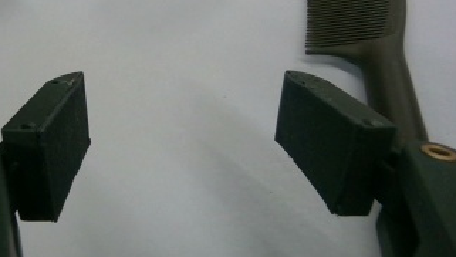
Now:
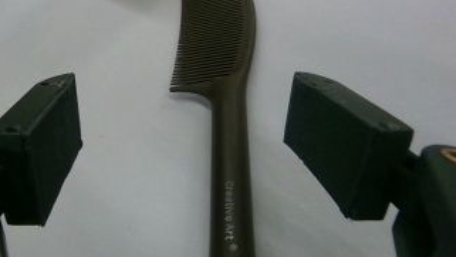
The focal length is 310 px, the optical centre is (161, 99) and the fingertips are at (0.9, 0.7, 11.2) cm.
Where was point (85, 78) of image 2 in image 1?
[199, 40]
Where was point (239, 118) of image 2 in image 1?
[402, 82]
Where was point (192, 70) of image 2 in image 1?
[327, 33]
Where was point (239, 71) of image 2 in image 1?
[392, 34]
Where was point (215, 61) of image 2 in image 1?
[356, 24]
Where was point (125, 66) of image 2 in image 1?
[244, 28]
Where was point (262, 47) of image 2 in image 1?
[415, 10]
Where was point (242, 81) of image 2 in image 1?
[398, 44]
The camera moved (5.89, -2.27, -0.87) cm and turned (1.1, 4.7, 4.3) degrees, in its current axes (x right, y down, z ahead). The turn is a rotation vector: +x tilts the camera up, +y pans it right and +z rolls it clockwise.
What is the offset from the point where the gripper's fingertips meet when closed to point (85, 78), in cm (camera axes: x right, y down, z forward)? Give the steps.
Match in image 1: (199, 40)
Lens distortion: small
Without the rotation = (199, 40) rotated by (-1.1, -4.7, -4.3) degrees = (169, 45)
Disparity in x = 169 - 85 = 84 px
Pixels from centre = 169 - 161 = 8 px
Depth = (focal length * move right - pixels from centre * move ahead) / disparity = (310 * 5.89 - 8 * (-0.87)) / 84 = (1825.9 - (-6.96)) / 84 = 1832.86 / 84 = 21.8 cm
Right of the camera = (x - centre x) * depth / focal length = (85 - 161) * 21.8 / 310 = -5.3 cm
Down from the camera = (y - centre y) * depth / focal length = (78 - 99) * 21.8 / 310 = -1.5 cm
From the fingertips = (right, down, depth) - fingertips = (-5.3, -1.5, 21.8) - (0.9, 0.7, 11.2) = (-6.2, -2.2, 10.6) cm
Is that point where the fingertips would close? no
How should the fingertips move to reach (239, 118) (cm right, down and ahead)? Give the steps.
Match in image 1: (402, 82)
Lens distortion: small
Without the rotation = (402, 82) rotated by (-1.1, -4.7, -4.3) degrees = (362, 73)
Disparity in x = 362 - 239 = 123 px
Pixels from centre = 362 - 161 = 201 px
Depth = (focal length * move right - pixels from centre * move ahead) / disparity = (310 * 5.89 - 201 * (-0.87)) / 123 = (1825.9 - (-174.87)) / 123 = 2000.77 / 123 = 16.3 cm
Right of the camera = (x - centre x) * depth / focal length = (239 - 161) * 16.3 / 310 = 4.1 cm
Down from the camera = (y - centre y) * depth / focal length = (118 - 99) * 16.3 / 310 = 1.0 cm
From the fingertips = (right, down, depth) - fingertips = (4.1, 1.0, 16.3) - (0.9, 0.7, 11.2) = (3.2, 0.3, 5.1) cm
Is that point where the fingertips would close? no
